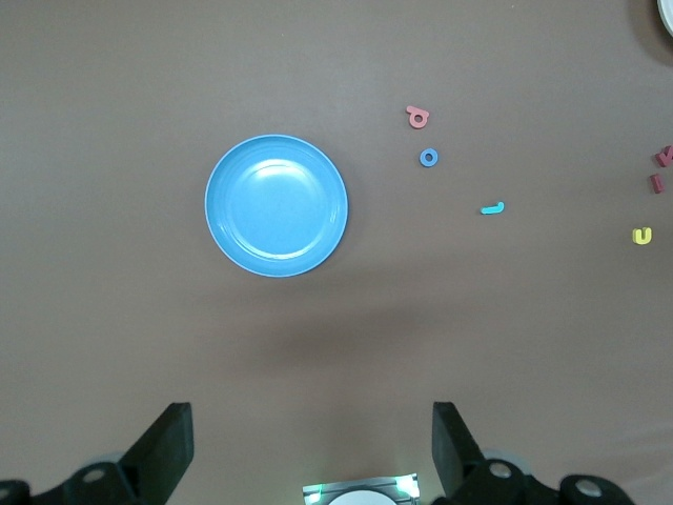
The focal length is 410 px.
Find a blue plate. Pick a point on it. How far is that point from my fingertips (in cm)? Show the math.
Where the fingertips would meet: at (314, 411), depth ≈ 16.4 cm
Blue plate: at (277, 200), depth ≈ 58.0 cm
Ahead = object depth - fingertip depth = 58.0 - 16.4 = 41.6 cm
Right of the fingertips ≈ -7.9 cm
Down from the fingertips ≈ -14.3 cm
Distance = √(ahead² + right² + down²) = √(41.6² + (-7.9)² + (-14.3)²) = 44.7 cm
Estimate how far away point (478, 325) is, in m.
0.628
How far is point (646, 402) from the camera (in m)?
0.659
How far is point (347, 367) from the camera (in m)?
0.639
